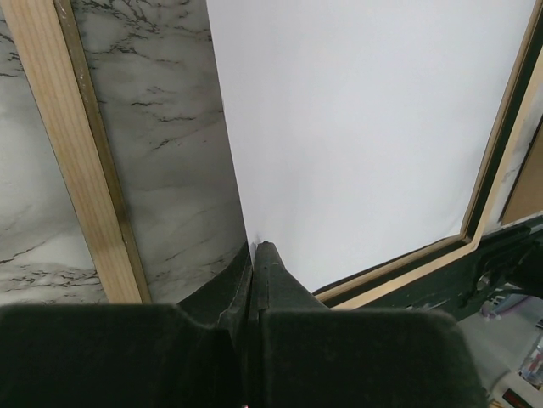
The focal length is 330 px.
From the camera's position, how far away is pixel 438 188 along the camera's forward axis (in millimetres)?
284

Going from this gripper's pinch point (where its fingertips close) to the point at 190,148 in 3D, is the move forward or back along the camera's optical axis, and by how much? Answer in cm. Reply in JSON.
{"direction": "forward", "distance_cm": 2.1}

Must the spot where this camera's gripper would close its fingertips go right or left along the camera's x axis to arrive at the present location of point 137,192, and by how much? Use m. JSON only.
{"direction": "left", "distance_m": 0.062}

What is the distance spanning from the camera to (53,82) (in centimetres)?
11.6

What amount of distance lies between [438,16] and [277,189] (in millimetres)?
149

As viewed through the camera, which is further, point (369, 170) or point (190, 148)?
point (369, 170)

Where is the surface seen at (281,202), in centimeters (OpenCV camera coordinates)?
(0.5, -0.3, 21.0)

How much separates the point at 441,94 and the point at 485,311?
0.40 m

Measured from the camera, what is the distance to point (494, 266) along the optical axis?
42.5 centimetres

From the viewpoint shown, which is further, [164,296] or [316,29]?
[164,296]

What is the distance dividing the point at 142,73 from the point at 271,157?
79 millimetres

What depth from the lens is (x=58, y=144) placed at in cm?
12.5

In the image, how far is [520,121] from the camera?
27.6cm

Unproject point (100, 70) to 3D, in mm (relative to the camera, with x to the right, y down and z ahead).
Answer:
(-72, -57, 137)

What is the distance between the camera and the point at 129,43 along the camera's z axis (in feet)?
0.45

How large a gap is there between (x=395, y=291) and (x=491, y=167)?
0.496ft

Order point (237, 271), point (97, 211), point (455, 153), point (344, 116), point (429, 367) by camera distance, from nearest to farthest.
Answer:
1. point (429, 367)
2. point (237, 271)
3. point (97, 211)
4. point (344, 116)
5. point (455, 153)

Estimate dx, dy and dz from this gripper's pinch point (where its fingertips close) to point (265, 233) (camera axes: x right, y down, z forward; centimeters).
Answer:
(0.1, -0.3, 6.6)

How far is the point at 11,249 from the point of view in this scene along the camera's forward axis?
0.15 metres

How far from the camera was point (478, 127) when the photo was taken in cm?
27.3

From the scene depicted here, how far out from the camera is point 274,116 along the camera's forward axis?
18.2cm

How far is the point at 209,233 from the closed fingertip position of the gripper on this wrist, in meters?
0.06

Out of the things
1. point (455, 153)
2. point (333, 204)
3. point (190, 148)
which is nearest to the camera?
point (190, 148)

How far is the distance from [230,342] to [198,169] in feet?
0.46

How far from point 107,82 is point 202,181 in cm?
6.5

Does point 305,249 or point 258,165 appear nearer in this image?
point 258,165

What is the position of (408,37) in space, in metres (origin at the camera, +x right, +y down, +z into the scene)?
(0.083, -0.105, 0.203)
